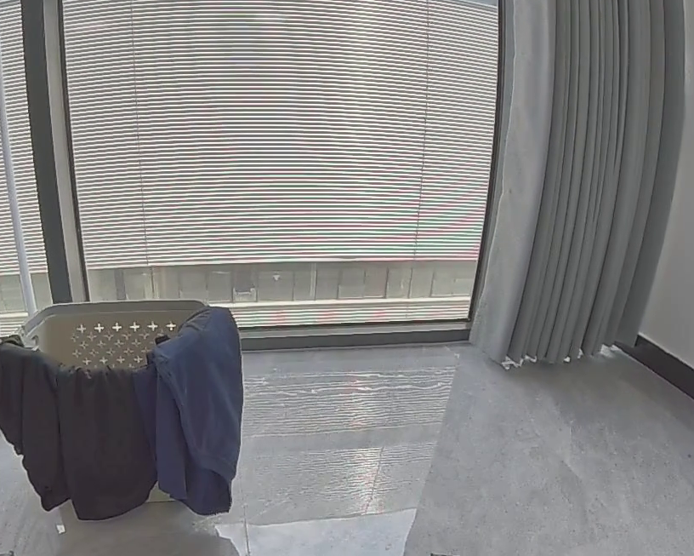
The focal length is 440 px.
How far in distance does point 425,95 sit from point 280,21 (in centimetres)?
53.0

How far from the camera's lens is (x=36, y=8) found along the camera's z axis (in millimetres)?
904

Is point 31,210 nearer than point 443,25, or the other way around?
point 31,210

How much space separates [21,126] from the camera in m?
1.071

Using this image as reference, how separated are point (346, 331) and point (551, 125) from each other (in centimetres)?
93.9

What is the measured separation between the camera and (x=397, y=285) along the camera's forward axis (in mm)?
1686

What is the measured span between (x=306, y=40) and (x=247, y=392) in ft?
3.565

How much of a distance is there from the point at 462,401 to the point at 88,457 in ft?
3.366

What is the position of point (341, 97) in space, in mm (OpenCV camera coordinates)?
(2, -576, 1416)

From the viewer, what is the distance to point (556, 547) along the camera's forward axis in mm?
788

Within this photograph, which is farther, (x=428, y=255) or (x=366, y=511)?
(x=428, y=255)

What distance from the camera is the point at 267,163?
55.20 inches

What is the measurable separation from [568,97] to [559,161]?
0.197 m

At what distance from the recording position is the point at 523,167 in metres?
1.375

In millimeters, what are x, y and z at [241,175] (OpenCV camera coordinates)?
(-321, -330, 1385)

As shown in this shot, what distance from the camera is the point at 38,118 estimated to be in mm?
984

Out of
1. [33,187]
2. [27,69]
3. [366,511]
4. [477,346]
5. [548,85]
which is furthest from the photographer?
[477,346]

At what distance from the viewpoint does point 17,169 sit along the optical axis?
1.088 metres

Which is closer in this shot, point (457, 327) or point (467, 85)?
point (467, 85)

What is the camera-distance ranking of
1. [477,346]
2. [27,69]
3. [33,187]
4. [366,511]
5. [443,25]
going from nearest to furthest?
[366,511]
[27,69]
[33,187]
[443,25]
[477,346]

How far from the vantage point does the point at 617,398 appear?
1412mm

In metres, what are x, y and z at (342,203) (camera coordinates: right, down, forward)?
(-0.010, -0.250, 1.521)

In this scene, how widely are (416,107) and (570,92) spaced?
1.600 feet
